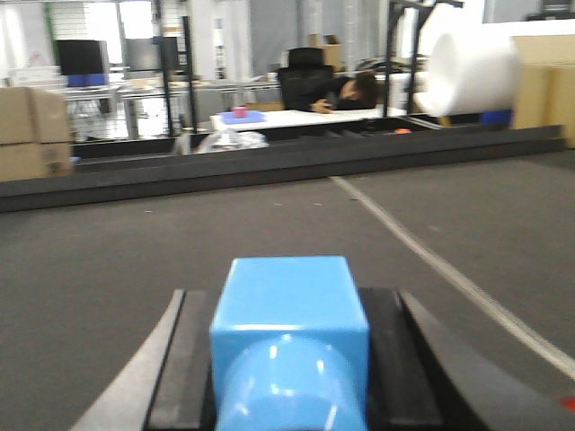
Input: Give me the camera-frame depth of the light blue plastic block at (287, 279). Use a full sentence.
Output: Along the camera's viewing axis, the light blue plastic block at (287, 279) is 10.4 centimeters out.
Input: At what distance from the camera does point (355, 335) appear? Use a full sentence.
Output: The depth of point (355, 335) is 8.8 centimeters.
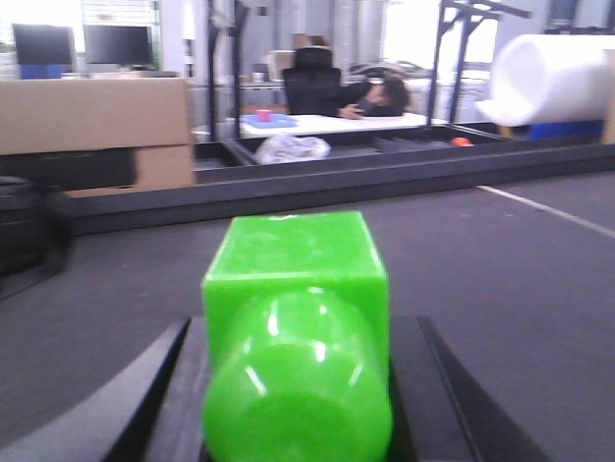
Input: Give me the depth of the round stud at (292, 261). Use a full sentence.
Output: Along the camera's viewing axis, the round stud at (292, 261) is 10.1 centimeters out.
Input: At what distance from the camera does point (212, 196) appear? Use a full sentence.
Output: The depth of point (212, 196) is 103.6 centimeters.
